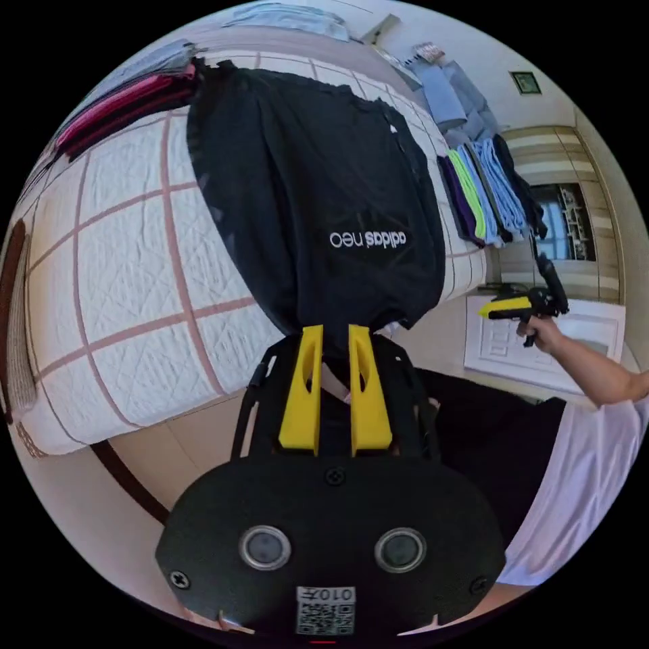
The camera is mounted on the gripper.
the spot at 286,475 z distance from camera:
0.05 metres.
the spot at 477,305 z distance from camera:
1.75 metres.
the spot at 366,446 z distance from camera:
0.06 metres.
